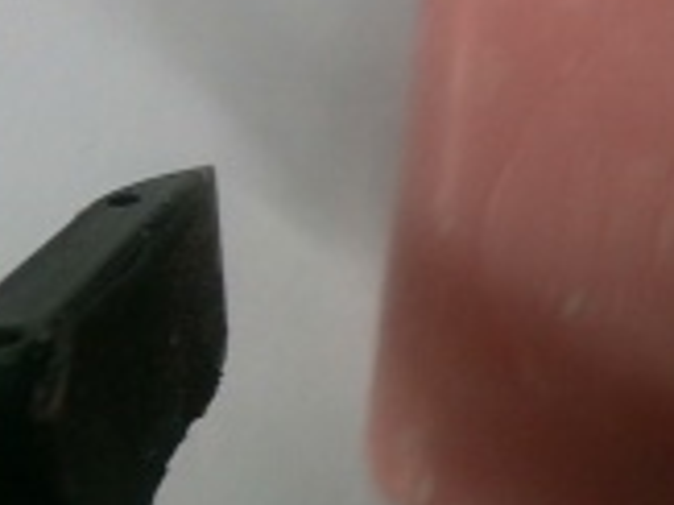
Does the pink soap bar at (651,200) lie beyond 20 cm of the camera?
1. Yes
2. No
-> 2.
Is the distance from the camera to pixel (378,159) greater than the distance to pixel (394,449)?
1. No
2. Yes
-> 2.
Can you tell how far pixel (556,370) is from the camera?
1. 5.5 cm
2. 16.9 cm
3. 9.7 cm
-> 3.
camera to pixel (477,60) distance pls
1. 13.3 cm
2. 9.1 cm
-> 2.
